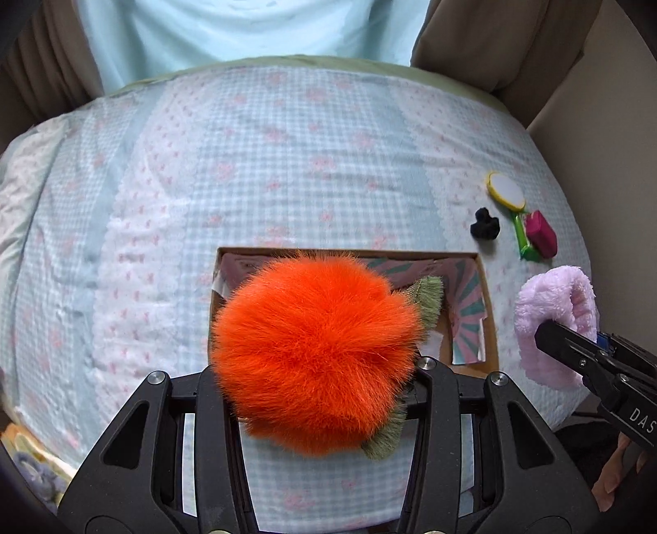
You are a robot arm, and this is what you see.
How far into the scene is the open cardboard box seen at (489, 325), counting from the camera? 26.3 cm
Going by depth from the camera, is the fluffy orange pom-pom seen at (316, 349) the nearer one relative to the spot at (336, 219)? Yes
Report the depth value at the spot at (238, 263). 27.7 cm
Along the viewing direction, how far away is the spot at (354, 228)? 39.5 cm
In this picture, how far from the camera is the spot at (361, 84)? 53.4 cm
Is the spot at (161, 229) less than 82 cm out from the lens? Yes
